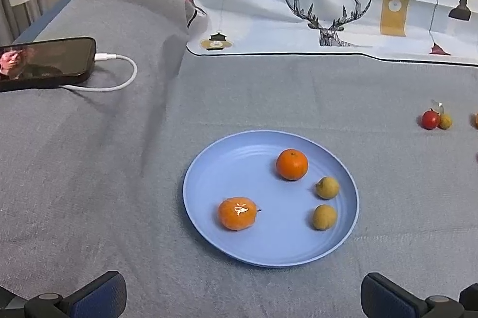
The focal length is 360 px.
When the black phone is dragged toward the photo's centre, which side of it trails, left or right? left
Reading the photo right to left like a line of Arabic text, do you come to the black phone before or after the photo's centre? after
